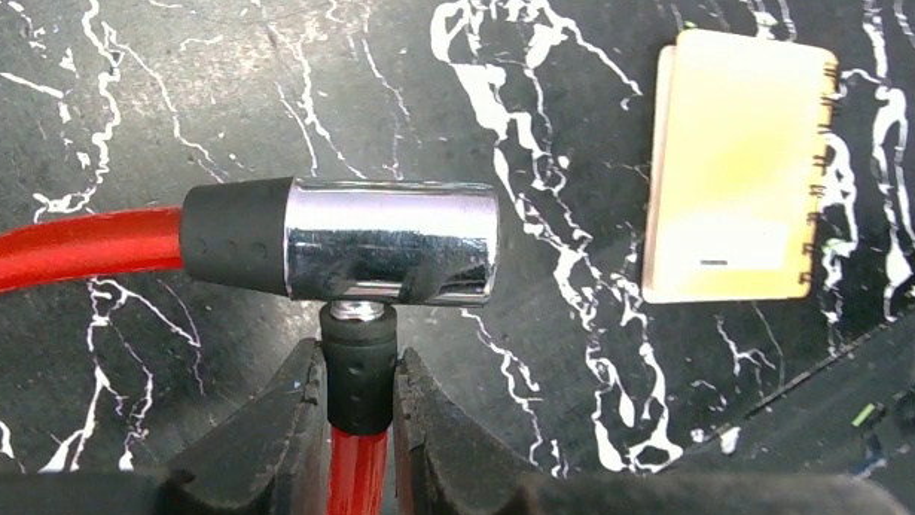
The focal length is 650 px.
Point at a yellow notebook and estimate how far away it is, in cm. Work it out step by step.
Position in the image: (743, 107)
Opposite edges: (729, 299), (750, 37)
Apparent size = sqrt((750 - 729)^2 + (299 - 37)^2) = 263 px
Actual size ≈ 10.7 cm
Depth = focal length * actual size / apparent size = 650 * 10.7 / 263 = 26.4 cm
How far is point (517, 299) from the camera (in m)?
0.251
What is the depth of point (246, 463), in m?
0.077
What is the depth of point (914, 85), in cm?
29.7
